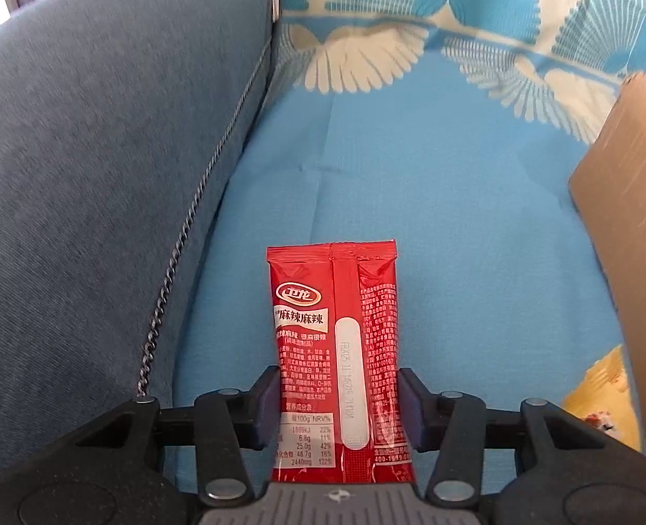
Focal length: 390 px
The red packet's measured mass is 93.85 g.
Q1. quick check: the spot at pixel (204, 374) or the spot at pixel (42, 158) closer to cam?
A1. the spot at pixel (42, 158)

Q2. What's the camera depth reading for the red snack packet at pixel (336, 331) (meters)?
A2. 0.156 meters

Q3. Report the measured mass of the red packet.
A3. 93.85 g

Q4. How far off is the blue cloth at pixel (406, 169) from whoever took this picture (meters)?
A4. 0.289 meters

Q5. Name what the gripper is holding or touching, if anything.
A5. a red snack packet

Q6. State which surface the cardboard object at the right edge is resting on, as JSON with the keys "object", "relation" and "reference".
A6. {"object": "cardboard box", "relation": "on", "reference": "blue fabric"}

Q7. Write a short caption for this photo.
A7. Robot gripper at a snack packet on a sofa

Q8. Looking at this photo, what's the depth of the spot at pixel (205, 422) (meters)?
A8. 0.081 meters

